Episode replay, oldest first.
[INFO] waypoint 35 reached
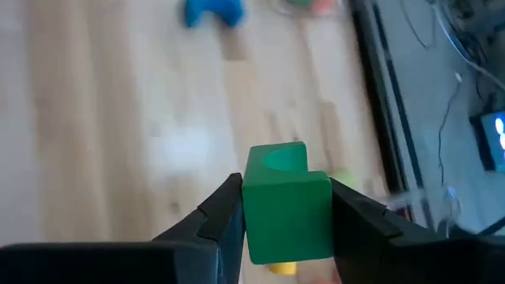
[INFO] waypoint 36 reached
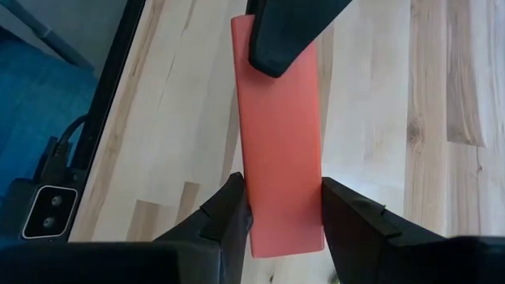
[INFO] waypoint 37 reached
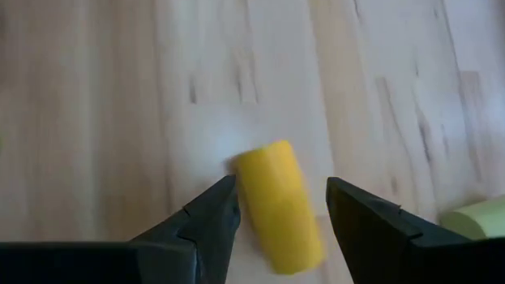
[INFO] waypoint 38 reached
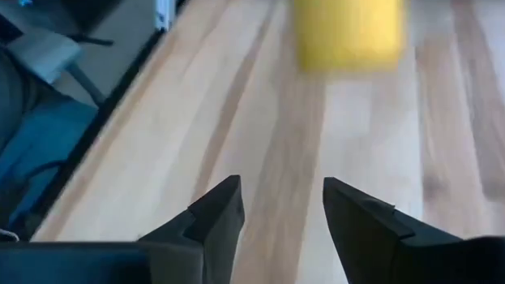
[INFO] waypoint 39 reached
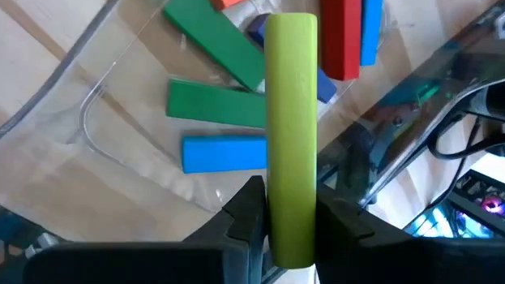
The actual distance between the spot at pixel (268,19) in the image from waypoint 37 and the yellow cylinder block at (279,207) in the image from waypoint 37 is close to one hundred eighteen millimetres.
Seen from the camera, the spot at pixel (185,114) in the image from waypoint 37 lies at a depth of one hundred forty-four millimetres.
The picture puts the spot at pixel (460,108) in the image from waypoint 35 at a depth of two thousand sixty-nine millimetres.
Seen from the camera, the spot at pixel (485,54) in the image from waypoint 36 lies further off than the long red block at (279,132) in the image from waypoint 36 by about two hundred two millimetres.
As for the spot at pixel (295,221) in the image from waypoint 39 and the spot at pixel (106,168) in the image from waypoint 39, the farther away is the spot at pixel (106,168) in the image from waypoint 39.
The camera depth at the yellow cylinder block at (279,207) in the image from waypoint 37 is one hundred thirty-one millimetres.
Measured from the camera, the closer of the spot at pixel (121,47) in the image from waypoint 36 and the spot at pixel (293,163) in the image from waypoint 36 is the spot at pixel (293,163) in the image from waypoint 36.
